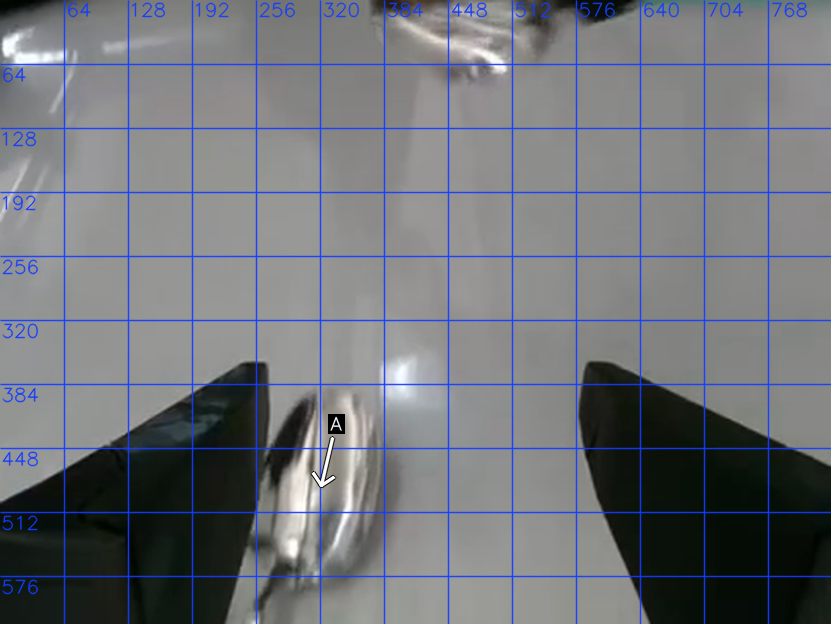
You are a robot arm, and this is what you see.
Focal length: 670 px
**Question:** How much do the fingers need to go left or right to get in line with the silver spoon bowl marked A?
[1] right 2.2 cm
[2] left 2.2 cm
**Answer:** 2

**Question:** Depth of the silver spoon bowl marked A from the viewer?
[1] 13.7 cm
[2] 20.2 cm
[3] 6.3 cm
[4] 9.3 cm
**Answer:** 2

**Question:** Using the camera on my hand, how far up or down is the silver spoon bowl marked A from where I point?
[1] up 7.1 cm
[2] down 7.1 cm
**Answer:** 2

